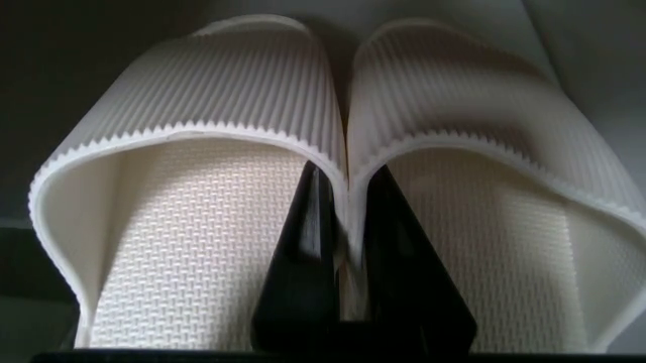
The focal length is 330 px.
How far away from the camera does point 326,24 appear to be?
0.284 metres

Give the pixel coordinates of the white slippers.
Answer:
[208, 216]
